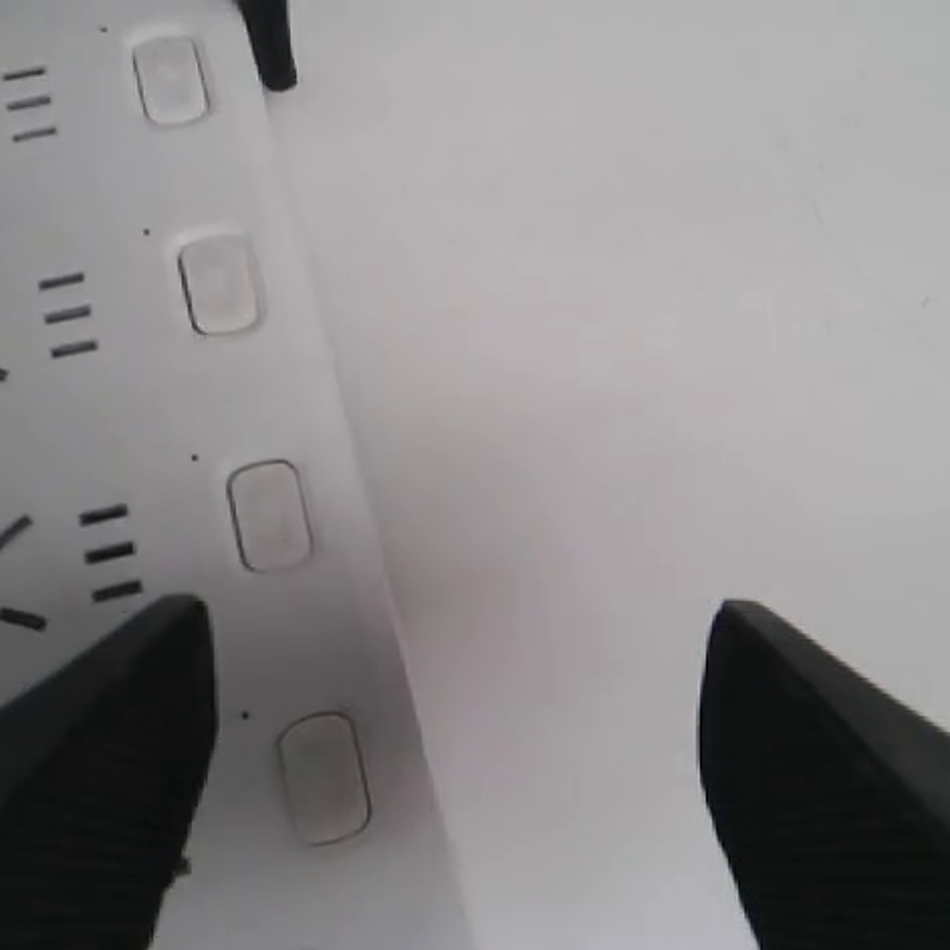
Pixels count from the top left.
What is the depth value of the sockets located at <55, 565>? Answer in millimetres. around 154 millimetres
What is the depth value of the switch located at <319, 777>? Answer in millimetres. around 148 millimetres
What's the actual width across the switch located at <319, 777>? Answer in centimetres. around 1 centimetre
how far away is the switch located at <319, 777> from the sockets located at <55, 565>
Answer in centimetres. around 5 centimetres
